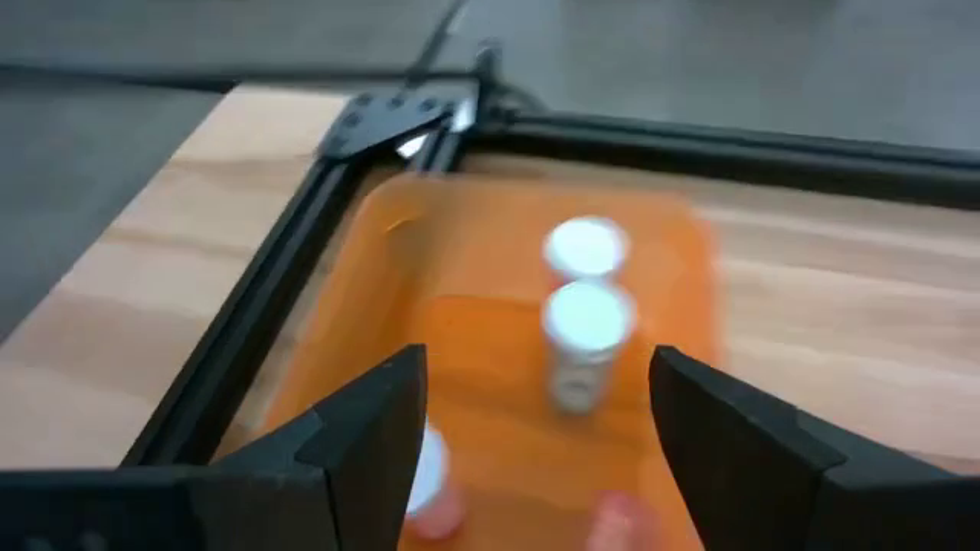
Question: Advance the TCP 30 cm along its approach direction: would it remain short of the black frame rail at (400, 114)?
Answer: Nope.

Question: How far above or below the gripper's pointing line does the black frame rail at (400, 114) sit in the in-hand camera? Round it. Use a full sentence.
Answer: Aligning the fingers with the black frame rail at (400, 114), as seen in the wrist camera, takes a vertical move of 5 cm up.

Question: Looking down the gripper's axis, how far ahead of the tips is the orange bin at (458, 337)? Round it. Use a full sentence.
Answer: In the gripper's forward direction, the gap from the tips to the orange bin at (458, 337) measures 11 cm.

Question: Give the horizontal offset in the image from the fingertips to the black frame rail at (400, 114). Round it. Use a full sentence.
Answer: Lining my fingers up with the black frame rail at (400, 114) takes a sideways move of 7 cm to the left.

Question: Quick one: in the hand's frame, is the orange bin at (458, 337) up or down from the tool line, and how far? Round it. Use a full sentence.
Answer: The TCP, moving up or down in the gripper's frame to center on the orange bin at (458, 337), needs to go 5 cm down.

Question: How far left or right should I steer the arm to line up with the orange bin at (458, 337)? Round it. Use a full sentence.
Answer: To be in line with the orange bin at (458, 337), the fingertips should slide 3 cm to the left.

